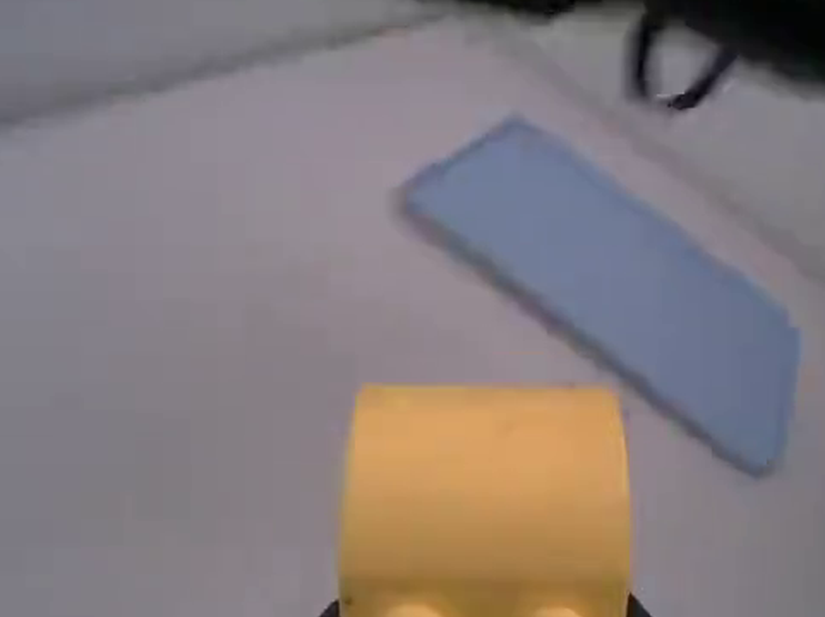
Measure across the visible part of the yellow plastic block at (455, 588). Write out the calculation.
Actual size ≈ 3.2 cm
Opposite edges: (338, 588), (628, 588)
Size in pixels = 628 - 338 = 290 px
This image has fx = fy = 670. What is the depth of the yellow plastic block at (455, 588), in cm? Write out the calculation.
Distance from the camera = focal length × actual size / size in pixels = 670 × 3.2 / 290 = 7.4 cm
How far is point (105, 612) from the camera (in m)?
0.271
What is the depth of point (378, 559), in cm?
7.2
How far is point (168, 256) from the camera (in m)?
0.403
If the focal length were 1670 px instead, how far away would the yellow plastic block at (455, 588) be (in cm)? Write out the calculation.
Distance from the camera = focal length × actual size / size in pixels = 1670 × 3.2 / 290 = 18.4 cm
